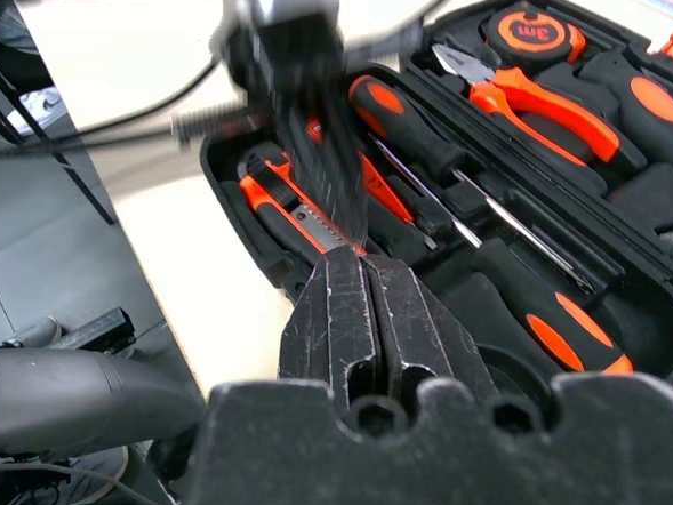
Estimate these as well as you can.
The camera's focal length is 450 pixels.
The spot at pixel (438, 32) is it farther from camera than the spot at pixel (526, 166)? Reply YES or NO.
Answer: YES
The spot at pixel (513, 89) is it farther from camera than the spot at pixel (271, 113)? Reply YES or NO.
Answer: YES
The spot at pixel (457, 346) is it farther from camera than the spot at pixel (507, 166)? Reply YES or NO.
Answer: NO
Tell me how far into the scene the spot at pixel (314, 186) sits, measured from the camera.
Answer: 206 millimeters
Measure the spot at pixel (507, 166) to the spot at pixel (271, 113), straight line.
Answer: 130 millimeters
